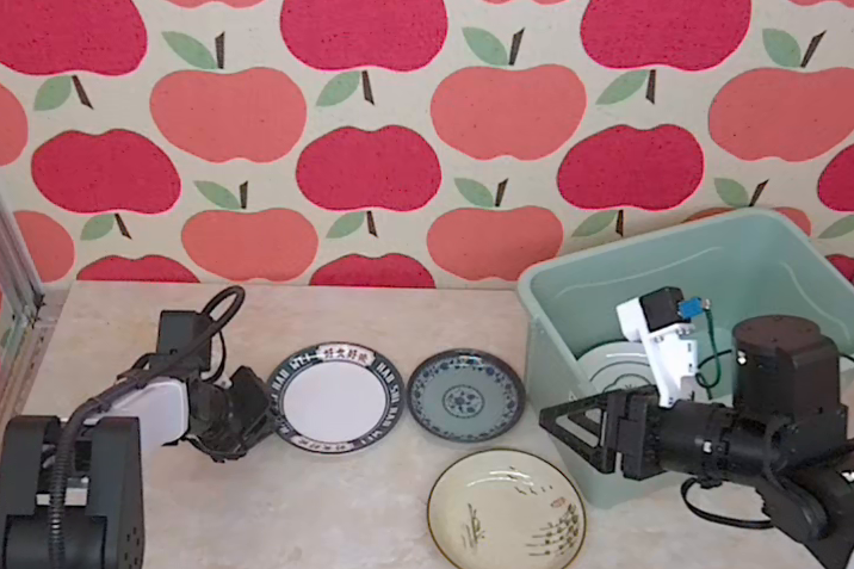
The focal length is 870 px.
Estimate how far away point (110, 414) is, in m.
0.66
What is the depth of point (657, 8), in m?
0.97
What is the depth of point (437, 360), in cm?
114.4
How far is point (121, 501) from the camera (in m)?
0.61
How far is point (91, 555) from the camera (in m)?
0.60
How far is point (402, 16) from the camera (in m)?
0.97
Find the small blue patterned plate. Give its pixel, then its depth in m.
(466, 396), 1.116 m
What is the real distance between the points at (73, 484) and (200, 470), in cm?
39.6
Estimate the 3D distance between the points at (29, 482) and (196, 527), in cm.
41.0
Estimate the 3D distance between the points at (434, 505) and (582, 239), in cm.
44.9
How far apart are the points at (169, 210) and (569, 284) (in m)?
0.54
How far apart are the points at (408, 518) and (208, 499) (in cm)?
23.6
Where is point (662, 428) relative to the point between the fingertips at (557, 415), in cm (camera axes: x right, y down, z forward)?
6.5, 0.6, -8.5
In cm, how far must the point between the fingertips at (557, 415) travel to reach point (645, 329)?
11.4
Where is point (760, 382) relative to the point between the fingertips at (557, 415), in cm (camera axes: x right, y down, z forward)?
11.1, -2.9, -15.4
